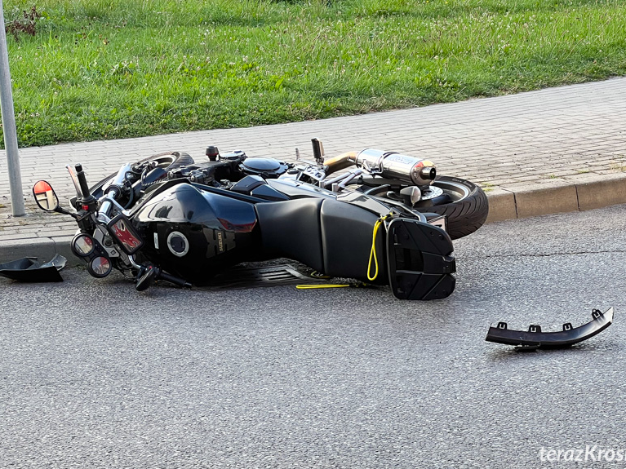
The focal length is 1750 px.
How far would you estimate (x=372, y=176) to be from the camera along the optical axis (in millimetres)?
11615

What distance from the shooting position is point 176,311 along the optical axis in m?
10.1

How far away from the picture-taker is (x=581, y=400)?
747 centimetres

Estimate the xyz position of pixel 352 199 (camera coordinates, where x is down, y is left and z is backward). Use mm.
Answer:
(-206, -234, -10264)

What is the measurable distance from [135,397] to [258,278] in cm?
344

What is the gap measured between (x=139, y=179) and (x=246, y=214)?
187 cm

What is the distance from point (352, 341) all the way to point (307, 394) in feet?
3.99

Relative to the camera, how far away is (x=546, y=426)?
7073 millimetres

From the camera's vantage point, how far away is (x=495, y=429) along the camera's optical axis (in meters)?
7.05

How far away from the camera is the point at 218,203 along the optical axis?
10590 millimetres

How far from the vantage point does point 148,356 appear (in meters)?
8.83

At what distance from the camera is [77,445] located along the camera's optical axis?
7.04 metres

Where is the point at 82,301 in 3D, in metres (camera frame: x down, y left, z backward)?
(0.41, 1.40, -10.63)

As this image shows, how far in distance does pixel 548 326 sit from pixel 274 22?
77.9ft

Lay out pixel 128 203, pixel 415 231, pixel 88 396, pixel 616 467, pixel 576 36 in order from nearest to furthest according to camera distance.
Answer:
pixel 616 467
pixel 88 396
pixel 415 231
pixel 128 203
pixel 576 36

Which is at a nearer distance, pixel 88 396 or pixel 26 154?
pixel 88 396

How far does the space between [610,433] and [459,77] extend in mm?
17212

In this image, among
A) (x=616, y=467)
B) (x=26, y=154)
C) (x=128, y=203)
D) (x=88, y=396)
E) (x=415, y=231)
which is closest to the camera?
(x=616, y=467)

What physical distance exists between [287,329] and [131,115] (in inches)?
457

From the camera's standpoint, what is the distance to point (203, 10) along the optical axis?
110ft

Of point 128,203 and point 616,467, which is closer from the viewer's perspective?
point 616,467

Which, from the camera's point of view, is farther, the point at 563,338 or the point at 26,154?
the point at 26,154

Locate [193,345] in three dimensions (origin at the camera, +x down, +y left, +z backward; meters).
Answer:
(0.58, 0.62, -9.07)
